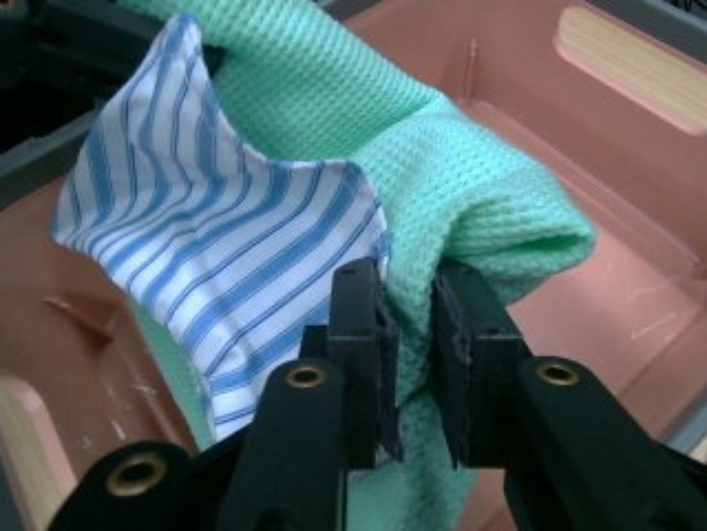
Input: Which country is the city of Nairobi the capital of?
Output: Nairobi is the capital of Kenya.
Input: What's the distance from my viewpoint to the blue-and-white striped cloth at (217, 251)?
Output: 11.4 cm or so.
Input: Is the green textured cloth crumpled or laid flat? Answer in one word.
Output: Crumpled
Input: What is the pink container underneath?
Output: The pink container is under the green cloth and the striped cloth.
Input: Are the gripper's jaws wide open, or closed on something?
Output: The gripper's jaws are closed on some fabric.
